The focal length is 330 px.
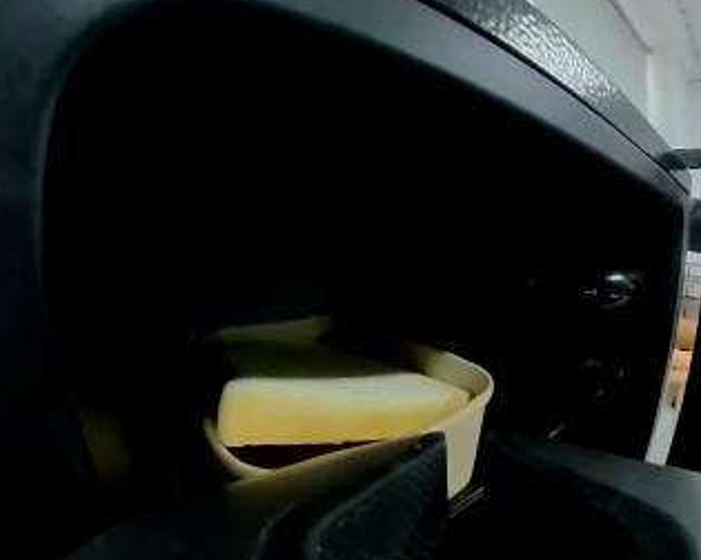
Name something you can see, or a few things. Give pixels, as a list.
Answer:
- container [466, 445]

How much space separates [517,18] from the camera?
6.7cm

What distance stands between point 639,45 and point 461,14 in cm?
295.5

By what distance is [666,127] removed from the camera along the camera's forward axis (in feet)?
5.22

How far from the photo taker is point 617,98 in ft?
0.31

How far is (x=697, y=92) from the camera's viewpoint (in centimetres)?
176.2

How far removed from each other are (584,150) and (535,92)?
0.116ft

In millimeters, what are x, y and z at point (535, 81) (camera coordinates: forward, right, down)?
(75, 48, -57)

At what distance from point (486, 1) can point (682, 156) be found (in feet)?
0.76

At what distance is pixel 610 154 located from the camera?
9.9 centimetres

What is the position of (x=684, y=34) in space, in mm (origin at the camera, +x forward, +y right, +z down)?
(1434, 2544, -2118)

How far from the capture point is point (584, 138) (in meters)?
0.09

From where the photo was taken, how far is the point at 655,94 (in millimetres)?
1607

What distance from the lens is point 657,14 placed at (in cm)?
124.0

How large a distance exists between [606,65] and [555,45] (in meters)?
2.12
